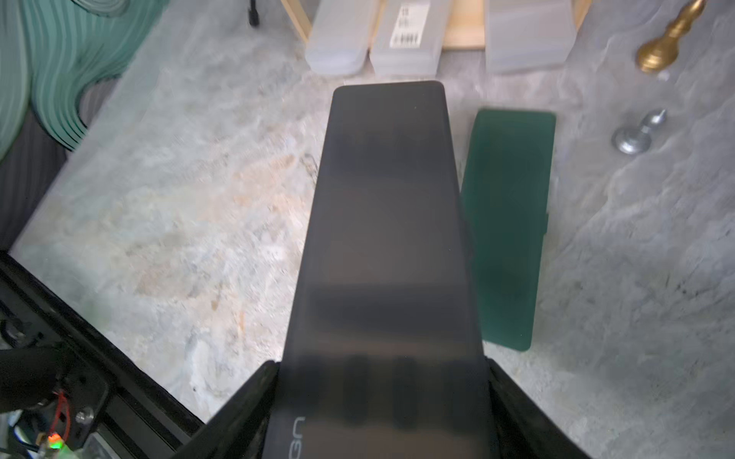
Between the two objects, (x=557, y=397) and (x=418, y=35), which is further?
(x=418, y=35)

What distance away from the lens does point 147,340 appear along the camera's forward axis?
0.31 m

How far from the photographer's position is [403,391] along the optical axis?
8.1 centimetres

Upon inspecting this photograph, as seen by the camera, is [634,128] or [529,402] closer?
[529,402]

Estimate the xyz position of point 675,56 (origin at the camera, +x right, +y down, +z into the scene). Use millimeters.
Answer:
(281, -148, 238)

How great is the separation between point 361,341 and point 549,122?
0.27m

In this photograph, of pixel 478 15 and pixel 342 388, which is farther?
pixel 478 15

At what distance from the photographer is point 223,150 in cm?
36.4

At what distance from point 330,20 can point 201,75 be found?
0.819 ft

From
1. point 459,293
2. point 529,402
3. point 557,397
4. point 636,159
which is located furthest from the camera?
point 636,159

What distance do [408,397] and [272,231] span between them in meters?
0.27

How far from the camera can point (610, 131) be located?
0.816 feet

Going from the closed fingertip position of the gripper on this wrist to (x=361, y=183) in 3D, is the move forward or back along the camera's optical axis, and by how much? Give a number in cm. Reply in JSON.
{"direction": "forward", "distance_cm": 2.5}

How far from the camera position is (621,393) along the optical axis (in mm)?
196

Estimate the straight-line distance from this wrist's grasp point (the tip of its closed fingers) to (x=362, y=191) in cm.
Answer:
7.0

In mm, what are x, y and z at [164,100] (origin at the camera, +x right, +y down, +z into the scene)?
(-347, -197, 429)

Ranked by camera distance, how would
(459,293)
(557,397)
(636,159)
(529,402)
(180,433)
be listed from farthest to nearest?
(180,433)
(636,159)
(557,397)
(459,293)
(529,402)

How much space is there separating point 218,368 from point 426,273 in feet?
0.95

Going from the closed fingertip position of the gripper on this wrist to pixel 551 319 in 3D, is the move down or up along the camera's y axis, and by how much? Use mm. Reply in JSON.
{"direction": "down", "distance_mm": 23}

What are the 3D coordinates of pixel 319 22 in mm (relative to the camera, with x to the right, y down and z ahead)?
(-66, -239, 322)

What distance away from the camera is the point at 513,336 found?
0.660 ft

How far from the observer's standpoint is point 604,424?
0.633 ft

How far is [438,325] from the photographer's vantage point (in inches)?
3.51

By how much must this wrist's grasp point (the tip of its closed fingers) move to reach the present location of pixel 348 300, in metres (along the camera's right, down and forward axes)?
(-0.009, -0.025, 0.000)

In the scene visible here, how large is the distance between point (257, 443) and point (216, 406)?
9.90 inches

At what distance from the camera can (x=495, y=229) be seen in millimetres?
226

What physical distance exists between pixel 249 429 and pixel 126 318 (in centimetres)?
38.1
